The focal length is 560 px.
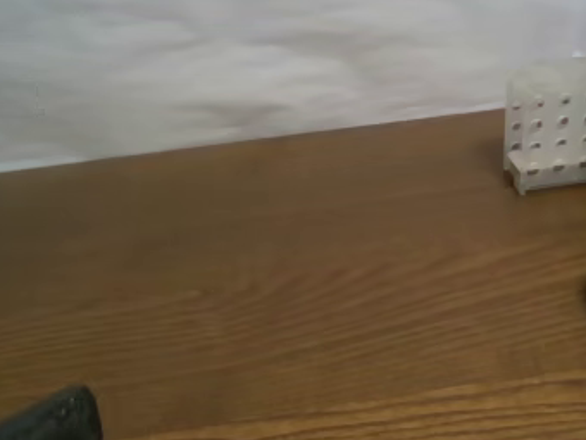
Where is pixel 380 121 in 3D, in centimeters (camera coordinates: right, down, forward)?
(10.0, -11.1, 62.6)

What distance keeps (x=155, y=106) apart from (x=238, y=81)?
95mm

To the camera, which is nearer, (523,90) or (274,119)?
(523,90)

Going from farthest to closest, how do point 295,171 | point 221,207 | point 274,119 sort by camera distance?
point 274,119
point 295,171
point 221,207

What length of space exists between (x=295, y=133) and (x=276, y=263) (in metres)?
0.248

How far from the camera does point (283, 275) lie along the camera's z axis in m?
0.413

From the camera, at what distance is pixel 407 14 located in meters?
0.565

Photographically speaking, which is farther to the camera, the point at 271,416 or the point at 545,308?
the point at 545,308

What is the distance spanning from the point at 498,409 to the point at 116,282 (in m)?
0.294

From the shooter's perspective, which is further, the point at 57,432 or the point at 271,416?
the point at 271,416

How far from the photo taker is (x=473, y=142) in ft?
1.798

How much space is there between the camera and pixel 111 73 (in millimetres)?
615

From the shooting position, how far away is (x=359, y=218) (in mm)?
461

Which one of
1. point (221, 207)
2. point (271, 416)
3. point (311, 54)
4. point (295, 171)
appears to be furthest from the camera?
point (311, 54)

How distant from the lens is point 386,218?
45.4 centimetres

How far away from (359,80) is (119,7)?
25.1 cm

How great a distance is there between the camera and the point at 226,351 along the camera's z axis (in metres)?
0.355

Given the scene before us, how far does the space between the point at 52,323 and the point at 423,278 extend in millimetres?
261

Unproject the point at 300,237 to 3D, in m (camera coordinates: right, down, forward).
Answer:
(0.008, 0.014, 0.453)

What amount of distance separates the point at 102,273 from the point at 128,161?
8.31 inches

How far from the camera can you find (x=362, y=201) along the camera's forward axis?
486mm

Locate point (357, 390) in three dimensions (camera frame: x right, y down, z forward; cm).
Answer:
(3.6, 9.5, 30.8)

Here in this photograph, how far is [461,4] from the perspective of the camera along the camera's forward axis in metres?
0.556
